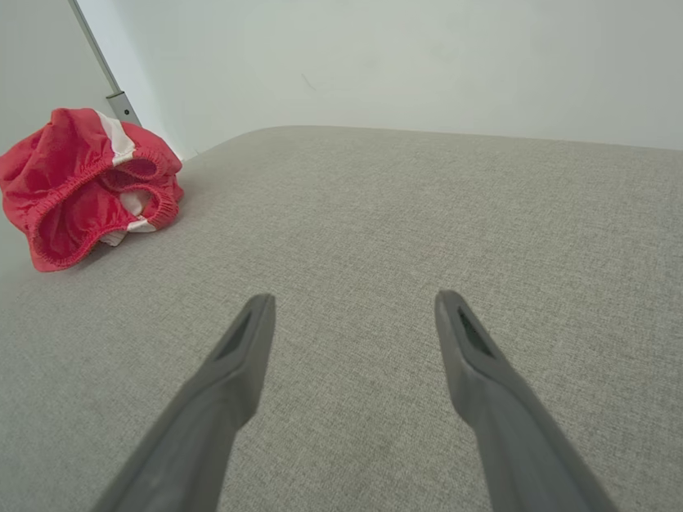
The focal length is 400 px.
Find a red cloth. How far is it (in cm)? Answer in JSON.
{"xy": [87, 174], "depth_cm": 33.0}
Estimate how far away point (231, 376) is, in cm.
8.2
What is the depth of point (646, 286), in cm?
19.6
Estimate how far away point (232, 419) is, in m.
0.08
